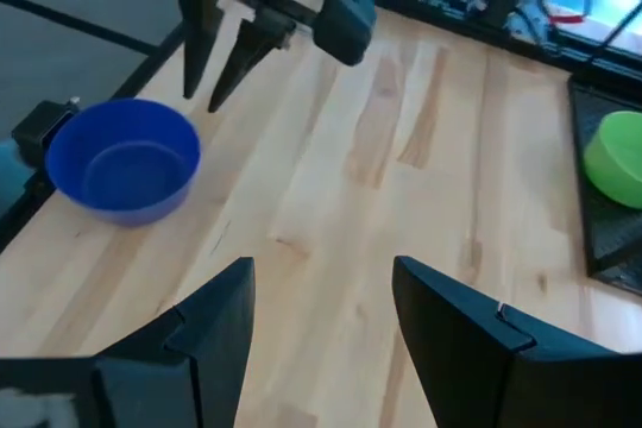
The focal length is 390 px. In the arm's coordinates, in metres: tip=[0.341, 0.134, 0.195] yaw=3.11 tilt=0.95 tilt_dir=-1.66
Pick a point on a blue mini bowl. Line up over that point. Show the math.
Blue mini bowl: pixel (123, 159)
Spot straight below the gripper: (285, 392)
Offset right in the picture ≈ -0.158 m
Offset up in the picture ≈ 0.194 m
Picture right, in the arm's axes = (cos(yaw), sin(yaw)) = (cos(3.11), sin(3.11)) = (-1.000, 0.032)
Picture up, in the arm's axes = (-sin(yaw), cos(yaw)) = (-0.032, -1.000)
Move = offset right × picture right + offset up × picture up = -0.158 × (-1.000, 0.032) + 0.194 × (-0.032, -1.000) = (0.152, -0.199) m
Target = tip + move = (0.341, 0.134) + (0.152, -0.199) = (0.493, -0.065) m
Distance to move = √(0.152² + (-0.199)²) = 0.250 m
Lined up to begin with (within 0.02 m)? 0.250 ≥ 0.02, so no
